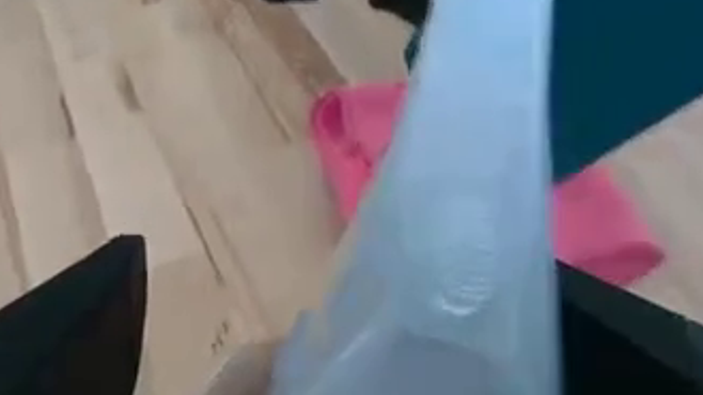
A string stretched from point (7, 263) to point (599, 195) would measure 31.3 centimetres.
A string stretched from point (176, 216) to point (193, 43) would measure 15.2 centimetres.
A string stretched from point (680, 227) to point (248, 253) would measure 24.2 centimetres.
Between point (565, 321) and point (599, 195), the object deeper in the scene is point (599, 195).
Point (176, 216) has a depth from the camera of 37.3 centimetres.
